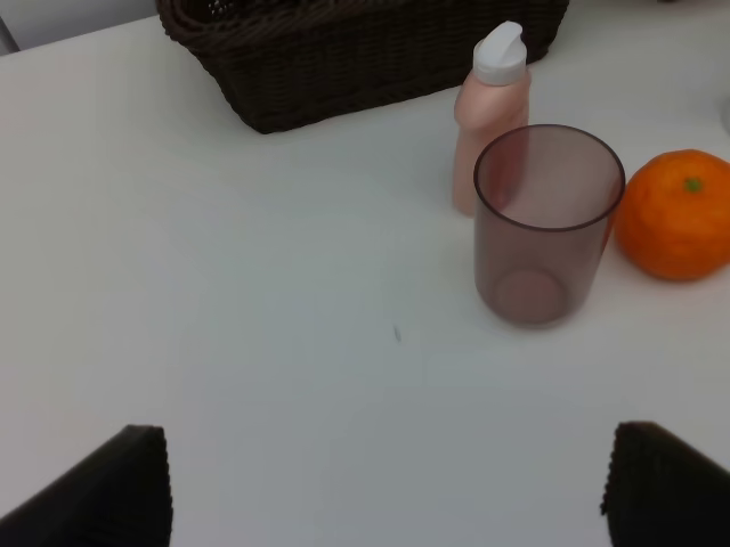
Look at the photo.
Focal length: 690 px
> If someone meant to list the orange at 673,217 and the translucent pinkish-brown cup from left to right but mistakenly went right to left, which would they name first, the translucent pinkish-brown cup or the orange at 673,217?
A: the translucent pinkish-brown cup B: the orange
B
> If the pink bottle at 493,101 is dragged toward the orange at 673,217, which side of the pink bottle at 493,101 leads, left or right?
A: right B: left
A
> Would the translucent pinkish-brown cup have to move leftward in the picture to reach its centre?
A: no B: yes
B
